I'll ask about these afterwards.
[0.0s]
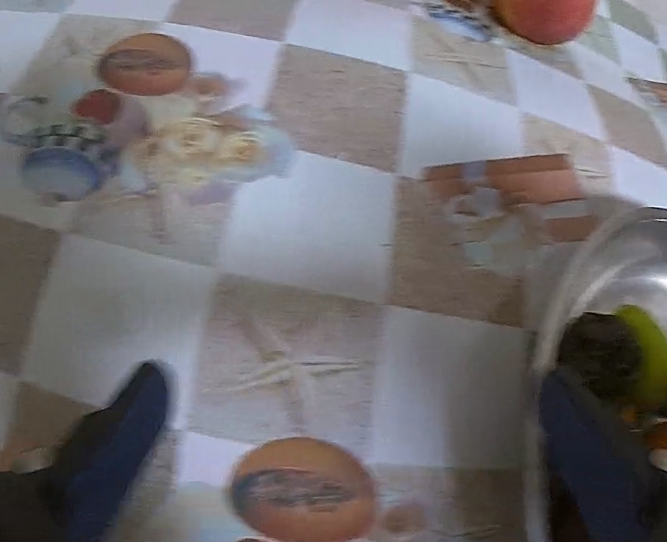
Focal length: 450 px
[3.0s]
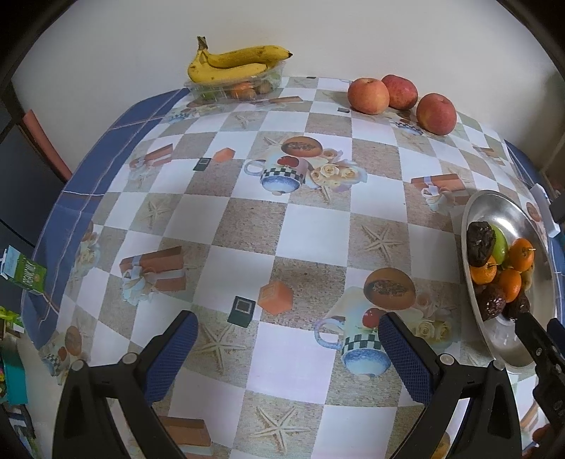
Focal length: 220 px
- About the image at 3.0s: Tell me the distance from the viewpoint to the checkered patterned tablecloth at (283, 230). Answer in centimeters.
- 21.4 cm.
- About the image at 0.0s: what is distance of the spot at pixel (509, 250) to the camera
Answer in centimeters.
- 19.9 cm.
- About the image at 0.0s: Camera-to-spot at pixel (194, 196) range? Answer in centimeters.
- 17.8 cm.
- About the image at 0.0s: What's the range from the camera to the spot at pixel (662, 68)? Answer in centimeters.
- 31.4 cm.
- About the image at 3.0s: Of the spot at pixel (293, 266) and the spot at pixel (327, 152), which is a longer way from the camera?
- The spot at pixel (327, 152).
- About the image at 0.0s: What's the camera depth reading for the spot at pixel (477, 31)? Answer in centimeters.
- 25.3 cm.
